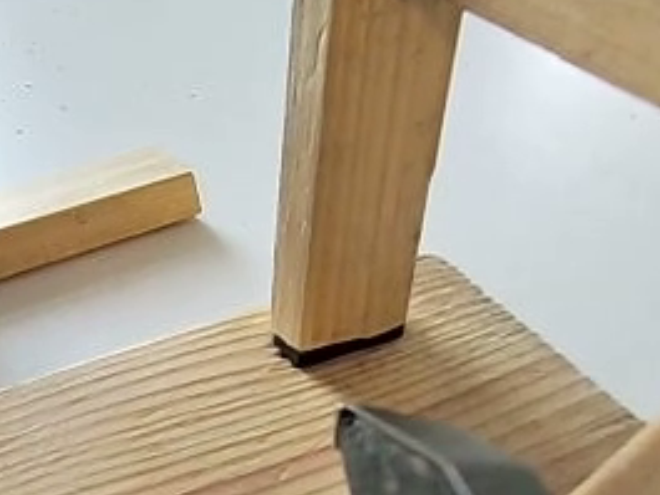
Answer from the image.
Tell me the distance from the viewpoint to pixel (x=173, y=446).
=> about 17.6 cm
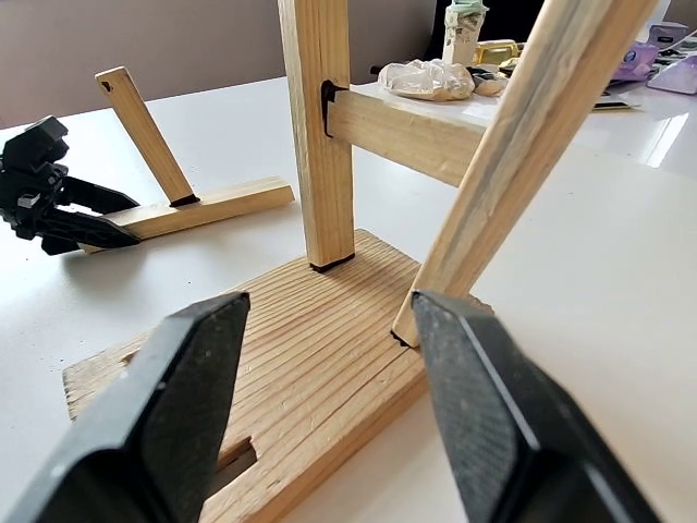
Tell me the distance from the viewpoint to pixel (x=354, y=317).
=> about 20.6 cm
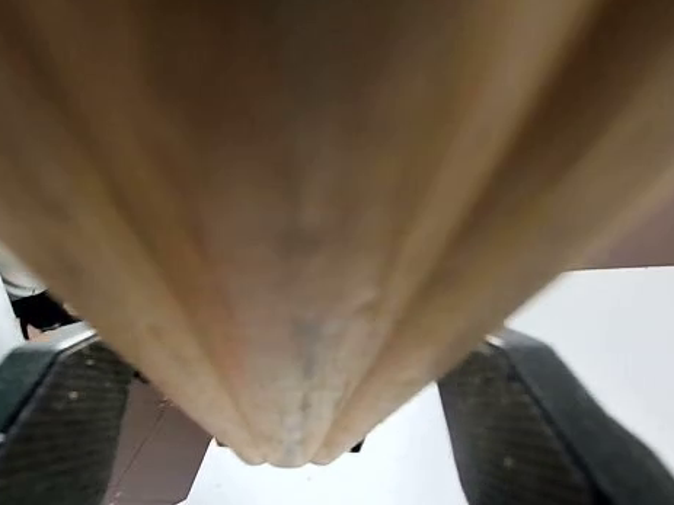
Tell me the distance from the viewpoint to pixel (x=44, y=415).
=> about 5.7 cm
